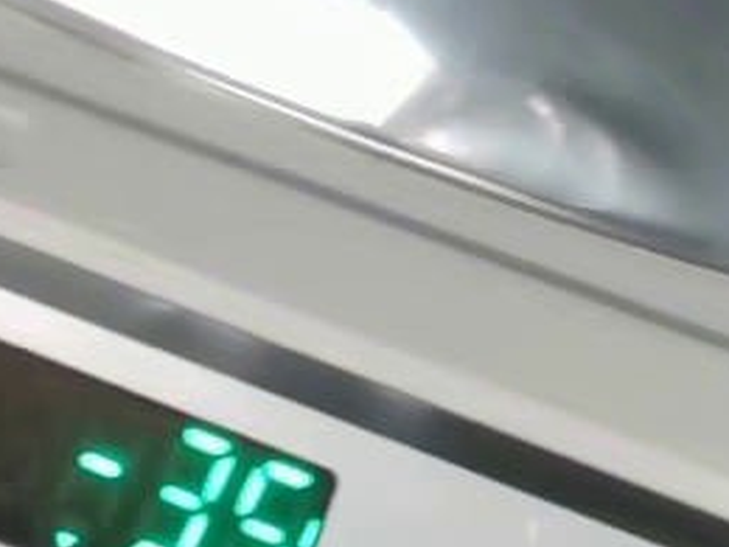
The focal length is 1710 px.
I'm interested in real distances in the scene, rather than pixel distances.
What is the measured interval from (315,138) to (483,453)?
1.96 inches

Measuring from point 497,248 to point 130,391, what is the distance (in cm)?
5.3

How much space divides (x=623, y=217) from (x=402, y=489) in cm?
4.5

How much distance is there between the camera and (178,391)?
228 millimetres

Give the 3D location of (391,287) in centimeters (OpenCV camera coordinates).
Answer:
(0.4, 0.2, 22.8)

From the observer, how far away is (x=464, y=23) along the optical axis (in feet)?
0.747

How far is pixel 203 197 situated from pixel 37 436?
39 mm

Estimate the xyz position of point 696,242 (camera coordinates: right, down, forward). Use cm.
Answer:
(4.1, -0.4, 21.2)

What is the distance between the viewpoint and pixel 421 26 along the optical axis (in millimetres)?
227

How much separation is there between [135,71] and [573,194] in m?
0.066

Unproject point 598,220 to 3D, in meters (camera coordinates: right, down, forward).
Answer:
(0.029, -0.007, 0.214)

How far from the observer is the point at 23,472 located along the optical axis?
231mm

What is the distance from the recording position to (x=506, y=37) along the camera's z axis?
0.745ft

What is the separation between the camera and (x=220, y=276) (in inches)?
9.00

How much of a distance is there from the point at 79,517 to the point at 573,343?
0.070 m

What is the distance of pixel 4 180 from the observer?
234 mm

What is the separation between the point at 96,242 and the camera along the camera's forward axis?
0.757ft

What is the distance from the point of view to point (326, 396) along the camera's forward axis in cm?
22.4
